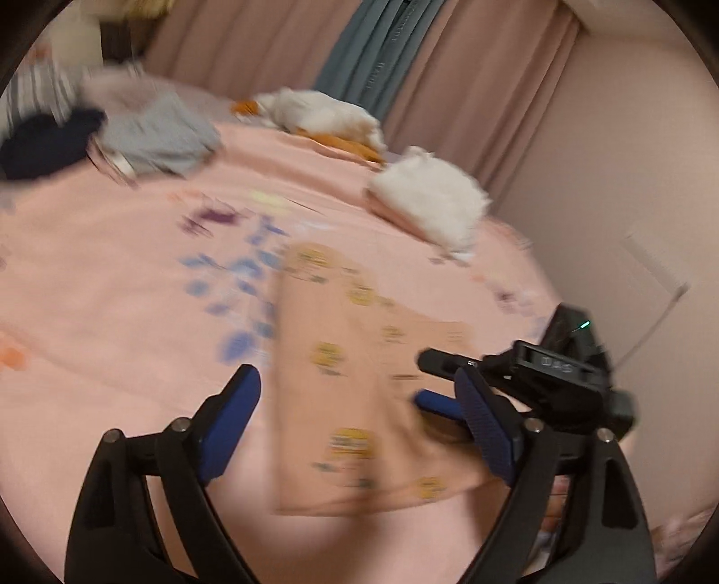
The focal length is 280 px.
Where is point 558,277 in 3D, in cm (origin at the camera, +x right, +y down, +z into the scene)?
(93.1, -7.7, 105.5)

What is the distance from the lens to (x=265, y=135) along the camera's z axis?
1.712 ft

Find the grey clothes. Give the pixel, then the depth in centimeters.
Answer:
(157, 135), 35.9 centimeters

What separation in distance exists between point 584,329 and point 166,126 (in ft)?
2.340

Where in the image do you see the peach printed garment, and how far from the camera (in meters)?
[360,387], 0.196 meters

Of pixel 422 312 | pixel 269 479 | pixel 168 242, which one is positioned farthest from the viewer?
pixel 422 312

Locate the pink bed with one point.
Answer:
[113,279]

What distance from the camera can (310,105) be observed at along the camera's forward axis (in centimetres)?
69.7

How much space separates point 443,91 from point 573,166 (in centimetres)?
77.6

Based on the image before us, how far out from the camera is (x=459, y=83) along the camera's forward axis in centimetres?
102.7

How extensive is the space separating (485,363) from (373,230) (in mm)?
404

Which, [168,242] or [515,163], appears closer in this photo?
[168,242]

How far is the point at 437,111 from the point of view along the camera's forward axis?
3.700 feet

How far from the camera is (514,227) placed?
138.4cm

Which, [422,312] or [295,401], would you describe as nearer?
[295,401]

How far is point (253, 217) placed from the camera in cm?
37.4

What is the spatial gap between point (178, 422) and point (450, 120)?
5.029 feet

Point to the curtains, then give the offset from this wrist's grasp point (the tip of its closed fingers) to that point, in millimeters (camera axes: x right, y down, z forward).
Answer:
(405,59), offset (205, -1126, 791)

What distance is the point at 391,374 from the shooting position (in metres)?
0.223

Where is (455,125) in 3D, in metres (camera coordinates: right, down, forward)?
(0.491, -0.879, 1.180)

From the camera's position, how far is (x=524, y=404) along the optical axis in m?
0.129
